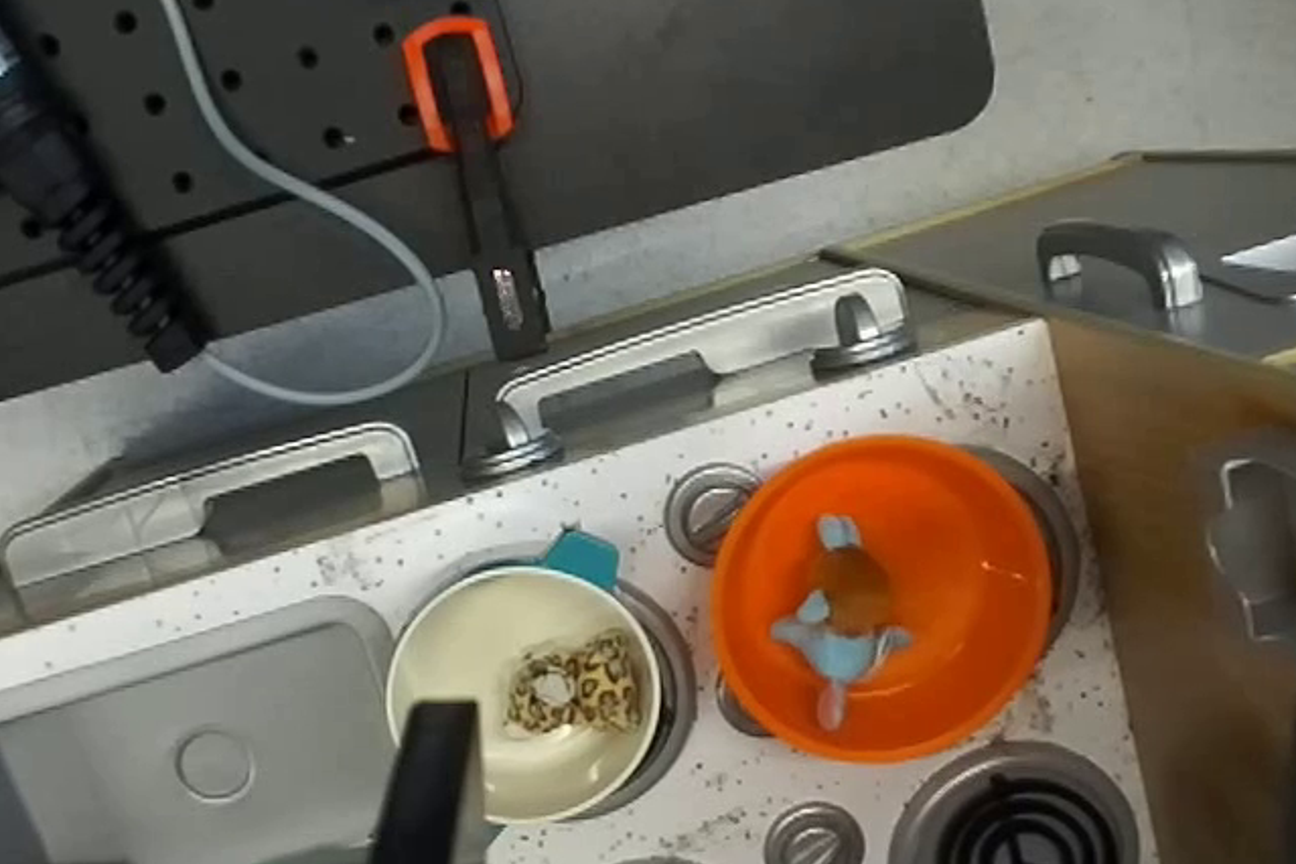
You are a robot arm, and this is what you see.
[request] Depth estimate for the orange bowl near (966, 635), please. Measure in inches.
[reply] In this image, the depth of the orange bowl near (966, 635) is roughly 27.4 in.
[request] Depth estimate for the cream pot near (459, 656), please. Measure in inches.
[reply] In this image, the depth of the cream pot near (459, 656) is roughly 28.6 in.
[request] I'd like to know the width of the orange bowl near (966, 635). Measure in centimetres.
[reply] The physical width of the orange bowl near (966, 635) comes out to 15.9 cm.
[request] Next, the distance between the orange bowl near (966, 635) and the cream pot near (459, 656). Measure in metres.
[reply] As the crow flies, the orange bowl near (966, 635) to the cream pot near (459, 656) is 0.243 m.
